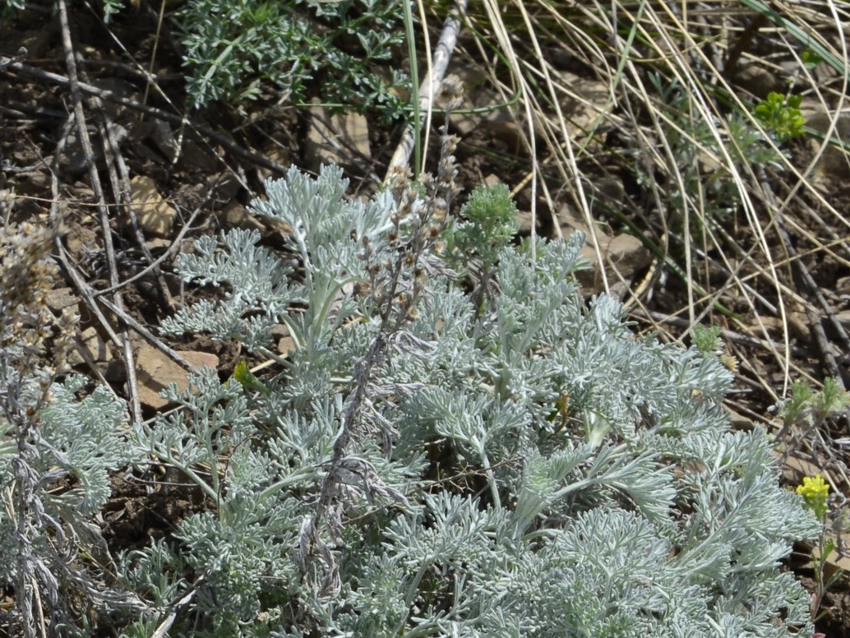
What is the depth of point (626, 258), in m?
3.529
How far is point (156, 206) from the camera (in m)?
3.238
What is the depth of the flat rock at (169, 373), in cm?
295.1
